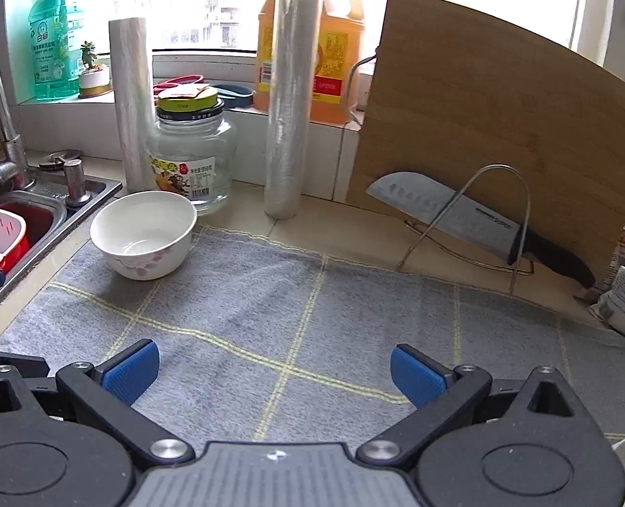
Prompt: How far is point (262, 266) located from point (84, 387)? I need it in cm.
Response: 30.3 centimetres.

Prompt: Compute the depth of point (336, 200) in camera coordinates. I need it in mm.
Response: 499 millimetres.

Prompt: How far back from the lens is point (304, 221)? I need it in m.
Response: 0.456 metres.

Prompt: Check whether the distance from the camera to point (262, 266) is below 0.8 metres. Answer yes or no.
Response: Yes.

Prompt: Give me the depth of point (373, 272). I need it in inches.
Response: 15.3 inches.

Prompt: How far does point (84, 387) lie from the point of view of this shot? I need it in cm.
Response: 6.8 centimetres.

